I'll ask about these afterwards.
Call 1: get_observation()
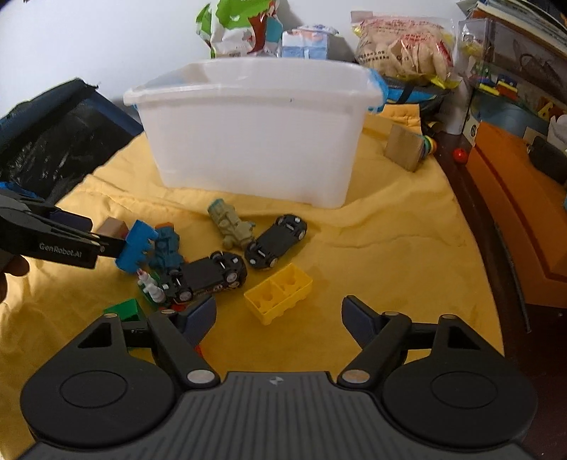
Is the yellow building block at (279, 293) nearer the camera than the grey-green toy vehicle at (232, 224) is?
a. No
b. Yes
b.
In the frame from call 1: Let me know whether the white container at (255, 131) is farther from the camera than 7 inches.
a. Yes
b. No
a.
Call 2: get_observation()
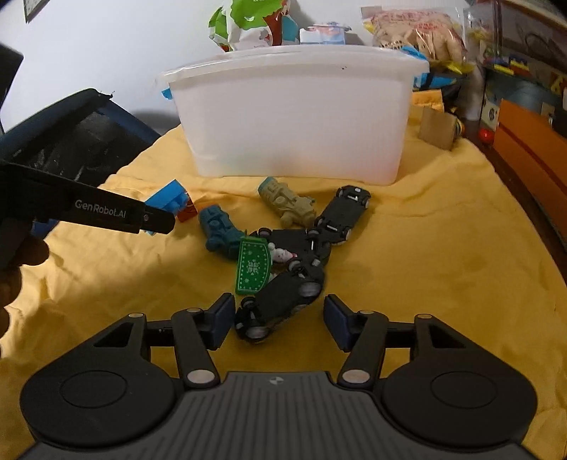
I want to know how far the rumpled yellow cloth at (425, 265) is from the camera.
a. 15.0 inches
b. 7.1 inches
b.
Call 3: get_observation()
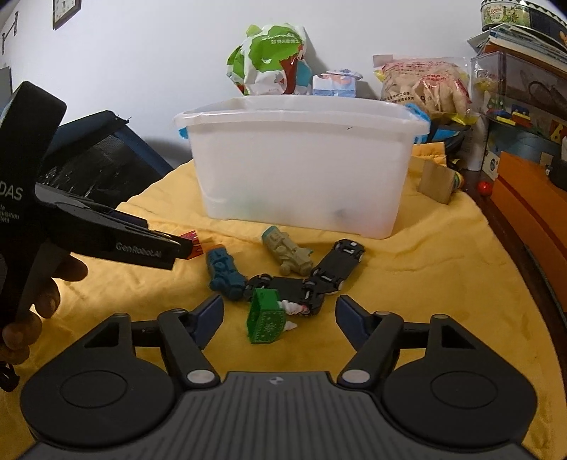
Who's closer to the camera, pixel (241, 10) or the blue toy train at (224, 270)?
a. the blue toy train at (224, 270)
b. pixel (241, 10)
a.
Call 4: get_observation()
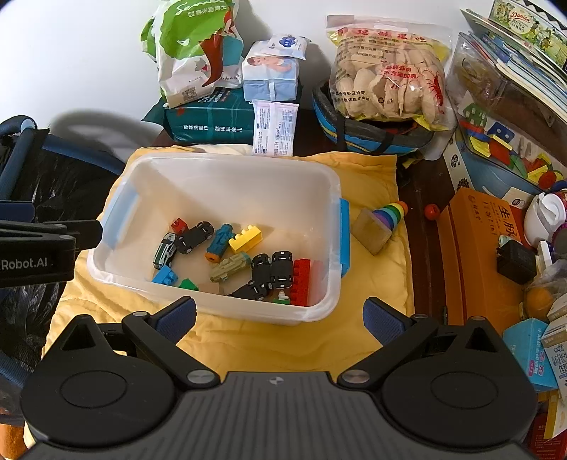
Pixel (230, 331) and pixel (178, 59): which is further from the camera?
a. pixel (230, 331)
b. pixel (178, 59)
b.
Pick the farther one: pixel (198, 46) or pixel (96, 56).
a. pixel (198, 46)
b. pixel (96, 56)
b.
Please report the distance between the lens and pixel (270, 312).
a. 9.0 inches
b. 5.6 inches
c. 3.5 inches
a.
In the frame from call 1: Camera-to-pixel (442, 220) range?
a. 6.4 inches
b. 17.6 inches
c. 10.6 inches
c.
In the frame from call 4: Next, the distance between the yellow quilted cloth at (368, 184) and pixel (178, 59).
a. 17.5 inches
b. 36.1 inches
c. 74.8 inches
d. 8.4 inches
a.
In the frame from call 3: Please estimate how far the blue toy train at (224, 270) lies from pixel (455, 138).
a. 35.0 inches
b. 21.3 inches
b.
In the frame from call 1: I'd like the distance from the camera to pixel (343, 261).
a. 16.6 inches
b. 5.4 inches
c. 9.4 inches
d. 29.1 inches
c.
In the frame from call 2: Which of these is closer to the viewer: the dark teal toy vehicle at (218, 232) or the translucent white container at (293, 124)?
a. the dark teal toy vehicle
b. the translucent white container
a.
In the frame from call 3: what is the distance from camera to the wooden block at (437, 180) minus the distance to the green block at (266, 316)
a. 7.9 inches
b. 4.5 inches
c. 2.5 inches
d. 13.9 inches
a.
